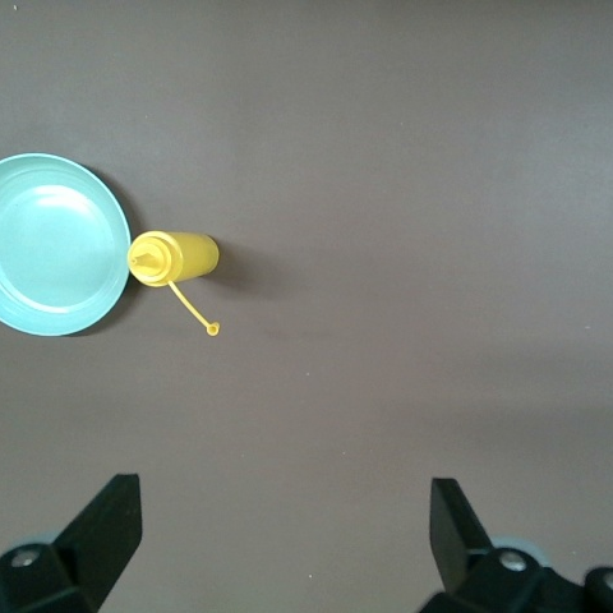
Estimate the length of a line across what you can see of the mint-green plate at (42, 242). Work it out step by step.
Physical span ≈ 19.9 cm
Opposite edges: (41, 153), (41, 335)
Span in the image = 335 - 153 = 182 px
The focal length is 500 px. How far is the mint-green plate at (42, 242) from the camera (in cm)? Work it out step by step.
Depth = focal length · physical span / span in the image = 500 · 19.9 / 182 = 54.7 cm
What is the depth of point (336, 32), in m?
0.518
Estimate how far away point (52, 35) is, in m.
0.528
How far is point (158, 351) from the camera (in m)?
0.578
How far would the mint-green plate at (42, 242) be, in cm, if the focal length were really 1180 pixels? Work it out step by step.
Depth = focal length · physical span / span in the image = 1180 · 19.9 / 182 = 129.0 cm
